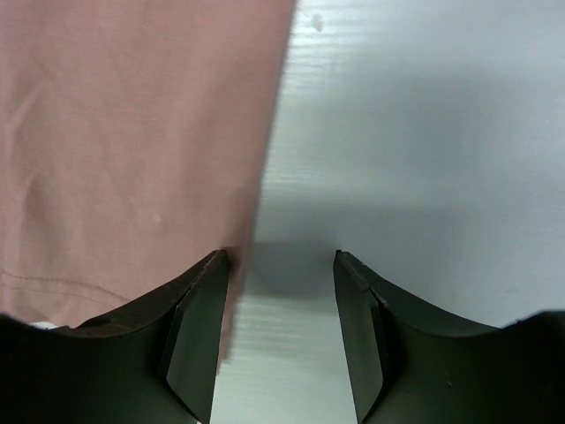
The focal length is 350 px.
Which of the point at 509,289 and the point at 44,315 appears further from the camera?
the point at 44,315

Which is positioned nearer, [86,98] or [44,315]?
[86,98]

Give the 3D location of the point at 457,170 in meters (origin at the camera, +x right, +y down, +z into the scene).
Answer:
(0.066, -0.015, 0.128)

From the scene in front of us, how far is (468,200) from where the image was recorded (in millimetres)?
131

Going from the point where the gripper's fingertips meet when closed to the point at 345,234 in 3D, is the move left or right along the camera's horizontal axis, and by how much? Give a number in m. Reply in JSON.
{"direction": "right", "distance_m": 0.027}

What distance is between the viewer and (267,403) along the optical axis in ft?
0.593

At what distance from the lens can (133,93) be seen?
0.441 ft

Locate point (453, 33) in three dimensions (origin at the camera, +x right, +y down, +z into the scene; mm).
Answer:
(57, -58, 113)

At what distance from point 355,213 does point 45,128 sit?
13.3 cm

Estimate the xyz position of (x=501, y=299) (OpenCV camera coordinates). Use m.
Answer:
(0.092, 0.037, 0.143)

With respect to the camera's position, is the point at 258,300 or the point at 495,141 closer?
the point at 495,141

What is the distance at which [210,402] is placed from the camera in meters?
0.116

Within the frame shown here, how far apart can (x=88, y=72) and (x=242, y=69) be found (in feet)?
0.201

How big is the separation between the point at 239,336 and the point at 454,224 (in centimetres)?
10.8

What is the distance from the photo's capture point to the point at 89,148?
0.145 meters

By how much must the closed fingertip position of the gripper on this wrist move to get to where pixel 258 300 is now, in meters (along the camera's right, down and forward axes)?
(-0.010, 0.021, 0.011)

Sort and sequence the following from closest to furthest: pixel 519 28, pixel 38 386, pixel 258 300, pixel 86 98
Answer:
pixel 38 386
pixel 519 28
pixel 86 98
pixel 258 300

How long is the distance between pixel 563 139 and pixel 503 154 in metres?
0.019

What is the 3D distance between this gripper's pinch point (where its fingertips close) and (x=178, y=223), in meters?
0.046

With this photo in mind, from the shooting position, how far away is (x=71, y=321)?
0.581 ft

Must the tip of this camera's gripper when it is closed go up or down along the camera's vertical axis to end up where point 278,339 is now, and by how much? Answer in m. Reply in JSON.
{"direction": "down", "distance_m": 0.041}

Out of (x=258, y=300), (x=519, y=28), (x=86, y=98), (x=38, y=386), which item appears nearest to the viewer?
(x=38, y=386)

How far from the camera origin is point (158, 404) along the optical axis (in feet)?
0.234

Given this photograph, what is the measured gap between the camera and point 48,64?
0.441ft

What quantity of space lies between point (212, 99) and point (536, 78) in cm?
11.2

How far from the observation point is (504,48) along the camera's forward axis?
0.113 metres

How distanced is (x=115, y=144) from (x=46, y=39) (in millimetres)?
45
